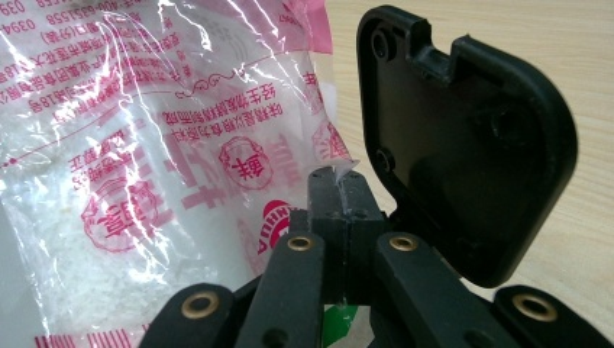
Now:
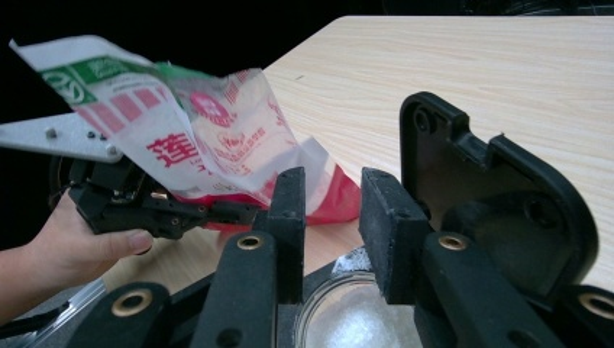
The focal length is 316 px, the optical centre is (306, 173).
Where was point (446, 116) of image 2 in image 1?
[404, 27]
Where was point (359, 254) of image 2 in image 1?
hidden
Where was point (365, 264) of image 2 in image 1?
hidden
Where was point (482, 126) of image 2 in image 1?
hidden
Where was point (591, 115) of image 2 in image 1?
[560, 71]
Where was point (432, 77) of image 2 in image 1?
hidden
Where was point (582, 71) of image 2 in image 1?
[552, 29]
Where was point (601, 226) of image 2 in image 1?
hidden
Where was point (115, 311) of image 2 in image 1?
on the gripper
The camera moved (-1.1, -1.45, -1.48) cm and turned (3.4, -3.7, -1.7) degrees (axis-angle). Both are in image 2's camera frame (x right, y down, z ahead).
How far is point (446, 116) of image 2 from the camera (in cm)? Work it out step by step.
Same point in image 1: (404, 27)
Lens distortion: small
With the camera's turn undone = (404, 27) rotated by (-3.4, 3.7, 1.7) degrees = (428, 49)
Shift in y = 49 - 116 = -67 px
Pixels from centre = 49 - 173 = -124 px
Depth = (focal length * move down - pixels from centre * move ahead) / shift = (316 * (-1.45) - (-124) * (-1.48)) / (-67) = (-458.2 - 183.52) / (-67) = -641.72 / (-67) = 9.6 cm
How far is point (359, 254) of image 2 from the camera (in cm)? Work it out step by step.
Same point in image 1: hidden, so can't triangulate
Estimated depth ≈ 15.9 cm
